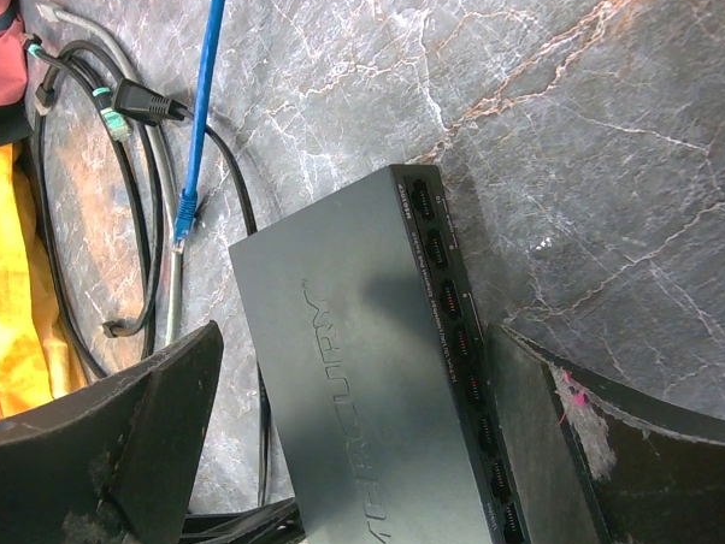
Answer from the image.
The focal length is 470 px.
For this image, determine the depth of the spot at (572, 420). -> 0.091 m
How far away does the spot at (45, 65) sit from the point where this was shot? -> 0.425 m
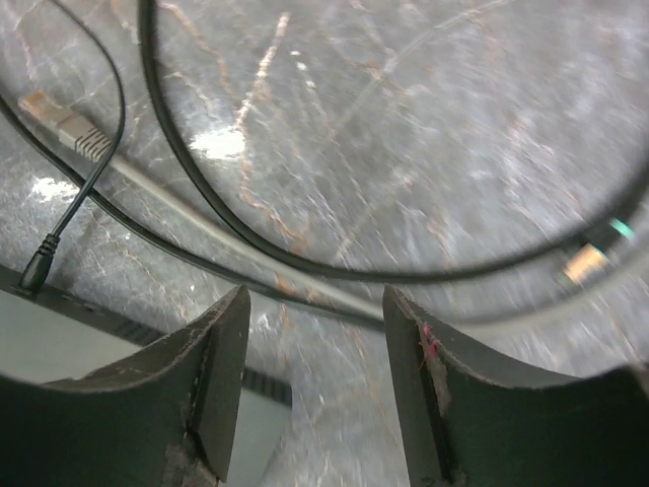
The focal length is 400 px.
For this image, determine the depth of the spot at (65, 88). -> 0.185 m
How far away does the spot at (97, 331) sit from the point where this was shot? -> 0.167 m
